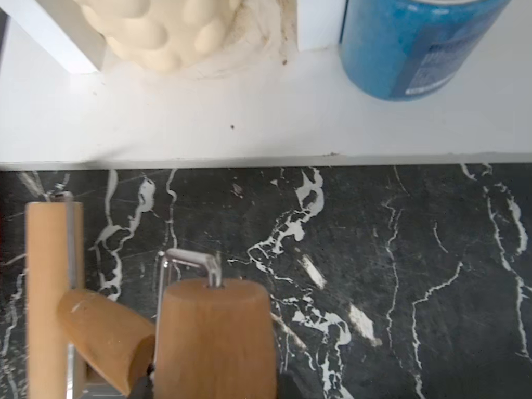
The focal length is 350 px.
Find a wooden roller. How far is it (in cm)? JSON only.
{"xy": [214, 366], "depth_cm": 7.5}
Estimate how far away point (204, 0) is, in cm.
18.9
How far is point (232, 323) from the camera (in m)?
0.078
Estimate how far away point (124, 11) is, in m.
0.181
